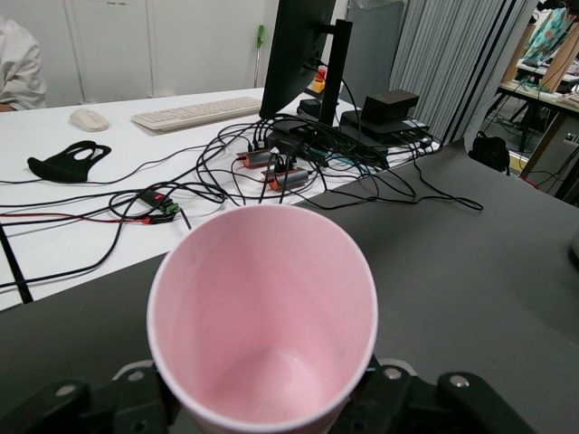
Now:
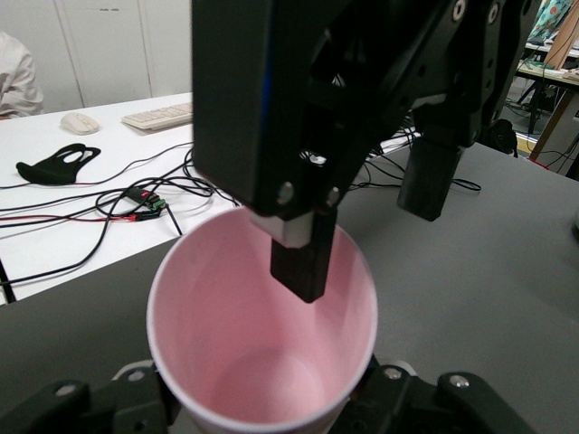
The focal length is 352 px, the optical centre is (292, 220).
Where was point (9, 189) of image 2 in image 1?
[20, 184]
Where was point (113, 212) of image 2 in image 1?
[127, 213]
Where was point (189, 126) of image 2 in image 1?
[199, 128]
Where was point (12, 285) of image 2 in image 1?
[28, 284]
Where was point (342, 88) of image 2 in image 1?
moved
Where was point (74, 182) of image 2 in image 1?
[86, 180]
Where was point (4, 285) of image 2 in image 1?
[20, 284]
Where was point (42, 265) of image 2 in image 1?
[58, 265]
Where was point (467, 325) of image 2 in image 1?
[473, 343]
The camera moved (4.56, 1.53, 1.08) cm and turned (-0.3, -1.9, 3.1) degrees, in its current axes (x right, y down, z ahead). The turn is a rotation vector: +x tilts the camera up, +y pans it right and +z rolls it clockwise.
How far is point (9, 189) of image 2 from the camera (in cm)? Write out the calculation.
Match in image 1: (20, 184)
Lens distortion: small
With the camera's turn undone = (20, 184) rotated by (0.3, 1.9, -3.1) degrees = (37, 197)
Disparity in x = 37 - 9 = 28 px
Pixels from centre = 37 - 292 = -255 px
Depth = (focal length × move right - pixels from centre × move ahead) / disparity = (352 × 4.56 - (-255) × 1.08) / 28 = (1605.12 - (-275.4)) / 28 = 1880.52 / 28 = 67.2 cm
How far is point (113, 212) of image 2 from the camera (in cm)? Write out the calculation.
Match in image 1: (127, 213)
Lens distortion: small
With the camera's turn undone = (127, 213) rotated by (0.3, 1.9, -3.1) degrees = (141, 220)
Disparity in x = 141 - 113 = 28 px
Pixels from centre = 141 - 292 = -151 px
Depth = (focal length × move right - pixels from centre × move ahead) / disparity = (352 × 4.56 - (-151) × 1.08) / 28 = (1605.12 - (-163.08)) / 28 = 1768.2 / 28 = 63.1 cm
